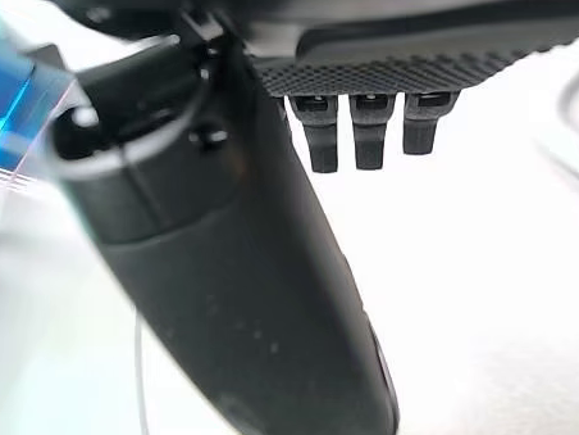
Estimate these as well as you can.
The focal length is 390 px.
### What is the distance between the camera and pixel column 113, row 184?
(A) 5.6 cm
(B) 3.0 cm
A

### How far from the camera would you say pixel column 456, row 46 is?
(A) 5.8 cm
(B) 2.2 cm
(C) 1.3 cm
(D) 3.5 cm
A

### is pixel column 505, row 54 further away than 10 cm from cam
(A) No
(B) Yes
A

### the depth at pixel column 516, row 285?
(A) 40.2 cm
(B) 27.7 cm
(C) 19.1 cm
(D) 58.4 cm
D

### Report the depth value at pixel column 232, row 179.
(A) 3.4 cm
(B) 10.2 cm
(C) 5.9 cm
C

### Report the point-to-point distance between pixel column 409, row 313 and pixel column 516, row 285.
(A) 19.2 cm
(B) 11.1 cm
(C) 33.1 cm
A

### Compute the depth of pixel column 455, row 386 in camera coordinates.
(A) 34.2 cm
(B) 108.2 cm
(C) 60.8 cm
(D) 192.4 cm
C

